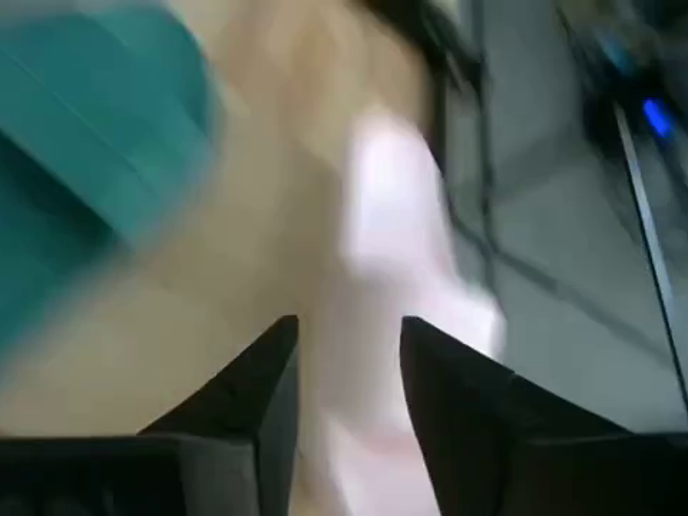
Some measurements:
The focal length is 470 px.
What's the camera depth reading for the point at <188, 132> in centimeters? Answer: Somewhere near 19 centimetres.
From this vantage point, how far off is the point at <628, 125> in centimeters? Answer: I'd say 302 centimetres.
Find the depth of the point at <118, 414>. (Unit: centimeters) Answer: Maybe 19 centimetres.
Between the point at <568, 73> and the point at <320, 350>, which is at greater depth? Answer: Looks like the point at <568, 73>.
How far is the point at <118, 414> from the point at <340, 414> in centimeters? Answer: approx 10 centimetres
Compared with the point at <641, 306>, is the point at <340, 414> closer to the camera? Answer: Yep.
Estimate how far the point at <188, 132> lies from the point at <628, 125> in the physical scene. (Unit: centimeters) Answer: 347 centimetres or so.
